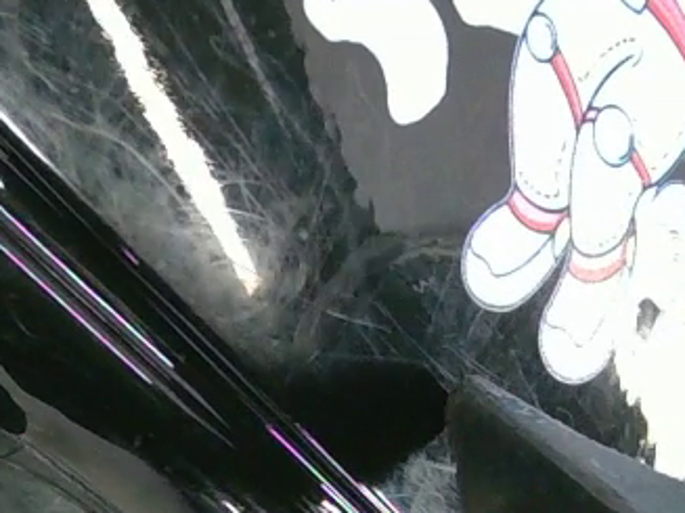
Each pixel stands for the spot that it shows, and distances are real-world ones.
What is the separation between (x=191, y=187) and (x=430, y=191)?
0.156 feet

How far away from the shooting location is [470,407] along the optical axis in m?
0.135

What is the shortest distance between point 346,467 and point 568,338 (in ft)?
0.205

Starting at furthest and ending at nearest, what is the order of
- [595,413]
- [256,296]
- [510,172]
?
[595,413]
[510,172]
[256,296]

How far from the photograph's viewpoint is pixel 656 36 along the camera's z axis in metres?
0.179

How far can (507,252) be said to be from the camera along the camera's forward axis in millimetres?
160

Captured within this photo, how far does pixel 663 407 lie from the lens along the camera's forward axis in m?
0.201

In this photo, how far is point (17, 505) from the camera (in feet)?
1.085

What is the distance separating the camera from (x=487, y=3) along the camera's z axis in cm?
14.6

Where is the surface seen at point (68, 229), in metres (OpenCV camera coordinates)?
(-0.035, -0.004, 0.101)

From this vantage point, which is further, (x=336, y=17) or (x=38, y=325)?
(x=336, y=17)

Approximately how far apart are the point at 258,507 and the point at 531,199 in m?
0.079

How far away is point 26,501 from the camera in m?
0.333

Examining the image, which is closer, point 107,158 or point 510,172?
point 107,158

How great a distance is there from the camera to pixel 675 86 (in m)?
0.186

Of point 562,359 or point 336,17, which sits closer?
point 336,17

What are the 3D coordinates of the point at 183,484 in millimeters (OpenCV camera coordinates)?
(-23, 34, 117)

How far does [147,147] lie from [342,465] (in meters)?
0.063

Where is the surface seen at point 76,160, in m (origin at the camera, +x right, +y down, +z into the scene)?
(-0.034, -0.012, 0.101)

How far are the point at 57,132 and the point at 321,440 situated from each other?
6.5 cm

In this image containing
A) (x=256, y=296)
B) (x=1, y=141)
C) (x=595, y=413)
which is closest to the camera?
(x=1, y=141)

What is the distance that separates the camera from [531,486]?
11.0 cm
